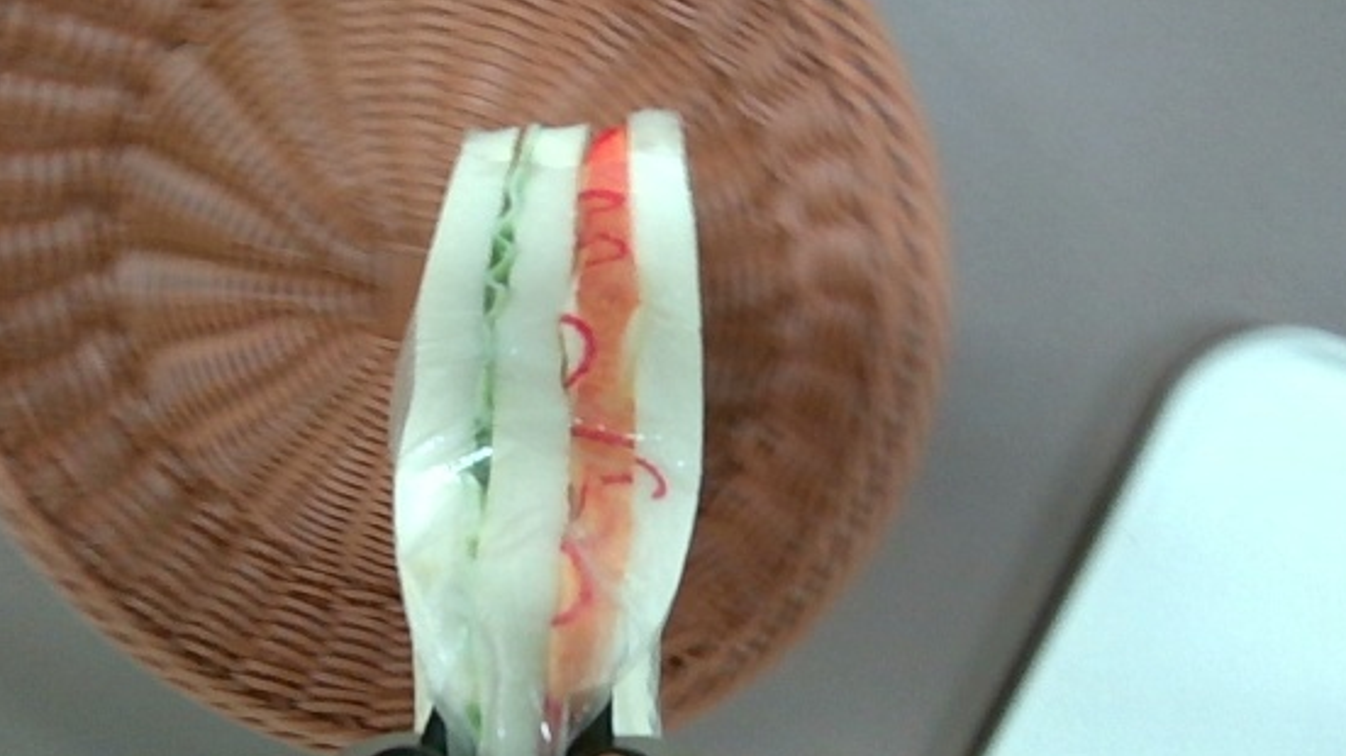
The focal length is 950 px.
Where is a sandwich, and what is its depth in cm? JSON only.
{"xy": [544, 452], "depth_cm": 15.5}
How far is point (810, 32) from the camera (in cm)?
22.8
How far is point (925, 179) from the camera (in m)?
0.233
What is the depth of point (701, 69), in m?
0.274
